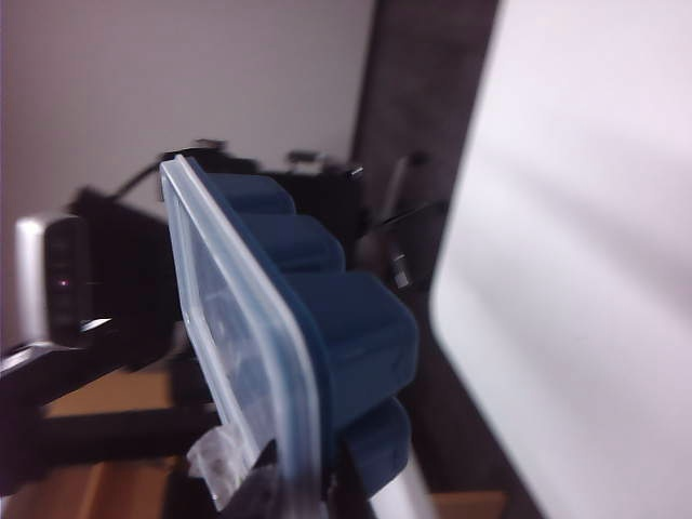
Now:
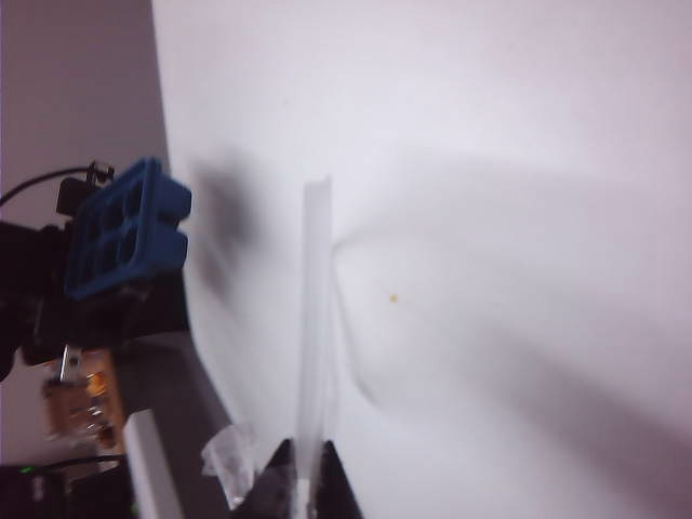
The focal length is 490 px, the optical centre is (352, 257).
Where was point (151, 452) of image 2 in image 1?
hidden
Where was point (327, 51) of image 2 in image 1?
out of view
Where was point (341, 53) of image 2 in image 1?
out of view
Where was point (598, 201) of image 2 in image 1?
out of view
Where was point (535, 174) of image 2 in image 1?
out of view
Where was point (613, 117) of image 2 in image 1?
out of view
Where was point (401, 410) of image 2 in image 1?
out of view
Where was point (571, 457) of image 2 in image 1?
out of view
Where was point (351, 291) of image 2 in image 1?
out of view
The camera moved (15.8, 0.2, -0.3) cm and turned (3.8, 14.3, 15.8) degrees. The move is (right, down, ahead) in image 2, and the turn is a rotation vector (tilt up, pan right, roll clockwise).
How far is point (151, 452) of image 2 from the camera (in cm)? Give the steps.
In image 1: hidden, so can't triangulate
Estimated depth ≈ 49.9 cm
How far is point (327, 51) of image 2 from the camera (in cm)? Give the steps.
In image 1: out of view, so can't triangulate
Estimated depth ≈ 20.7 cm
